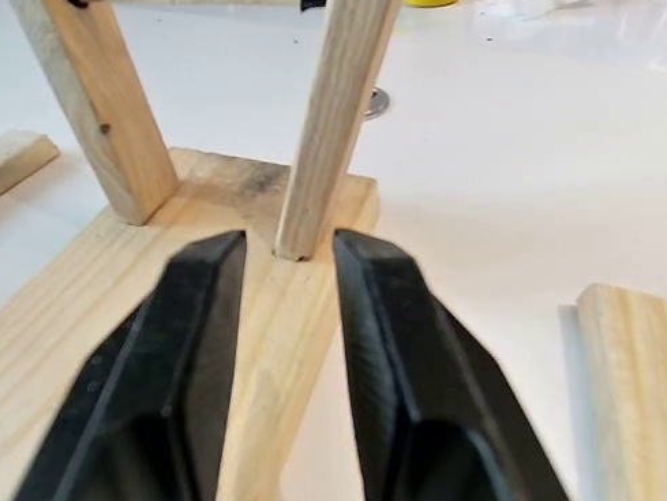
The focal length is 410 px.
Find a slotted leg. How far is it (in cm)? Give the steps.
Position in the image: (78, 45)
Opposite edges: (38, 57), (115, 19)
Size in the image = √((115 - 38)² + (57 - 19)²) = 86 px
True size ≈ 3.6 cm
Distance from the camera = focal length × true size / size in the image = 410 × 3.6 / 86 = 17.2 cm
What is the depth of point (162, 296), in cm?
7.0
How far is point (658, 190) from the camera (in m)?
0.23
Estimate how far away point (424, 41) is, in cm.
41.0
